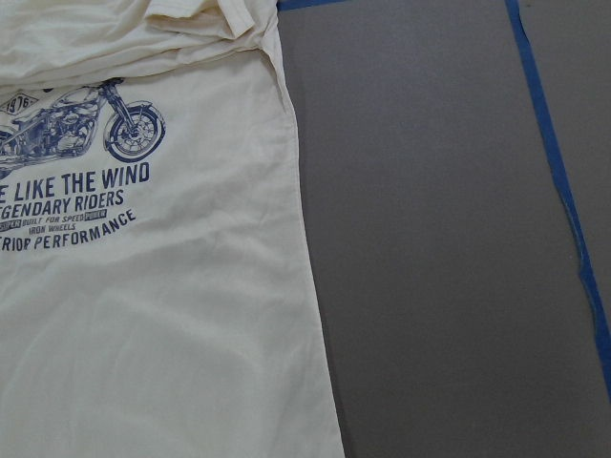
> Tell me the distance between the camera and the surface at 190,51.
369 mm
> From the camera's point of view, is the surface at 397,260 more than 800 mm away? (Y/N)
N
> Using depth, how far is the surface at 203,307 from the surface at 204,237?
51 mm
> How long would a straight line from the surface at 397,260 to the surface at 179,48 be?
251 mm
